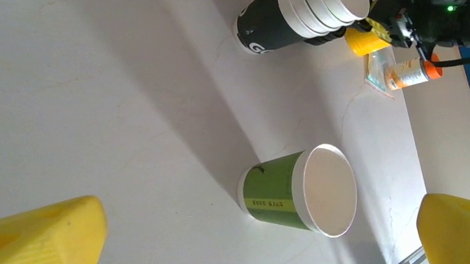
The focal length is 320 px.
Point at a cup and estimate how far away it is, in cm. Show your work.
Location: (314, 194)
Edges: (247, 171), (356, 197)
Size in the image = sqrt((356 - 247)^2 + (197 - 171)^2) = 112 px
Physical size: about 12.1 cm
Distance = focal length * physical size / size in the image = 320 * 12.1 / 112 = 34.6 cm
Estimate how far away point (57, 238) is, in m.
0.07
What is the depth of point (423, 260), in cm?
63.3
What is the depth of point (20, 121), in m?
0.25
